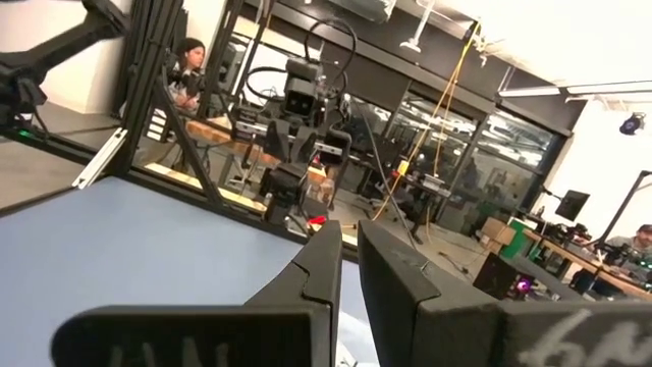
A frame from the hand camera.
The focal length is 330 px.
<question>How far away does the spot at (436, 53) sit from the point where this was shot in cm? Round it. Reply in plain English.</question>
<answer>418 cm, roughly.</answer>
<question>How far away does the spot at (78, 229) sit from the point where this was shot in cm? Round it. Reply in plain English.</question>
<answer>49 cm, roughly.</answer>
<question>How far away does the spot at (352, 274) sit from the point where this was shot in cm? Round it. Reply in plain English.</question>
<answer>72 cm, roughly.</answer>
<question>How far away does the spot at (284, 230) sit from the point where this was shot in cm? Round it. Reply in plain English.</question>
<answer>75 cm, roughly.</answer>
<question>How far away does the spot at (408, 195) sit from the point where this was shot in cm? Round it. Reply in plain English.</question>
<answer>435 cm, roughly.</answer>
<question>How far away does the spot at (134, 161) sit from the point where this was shot in cm? Round it. Reply in plain English.</question>
<answer>73 cm, roughly.</answer>
<question>Please tell me the depth of the spot at (130, 252) as seen from the camera. Give it in cm. Round it. Reply in plain English.</question>
<answer>48 cm from the camera.</answer>
<question>What distance is there between the spot at (436, 53) and the spot at (408, 195) in cm? Round it. Reply in plain English.</question>
<answer>Estimated: 184 cm.</answer>
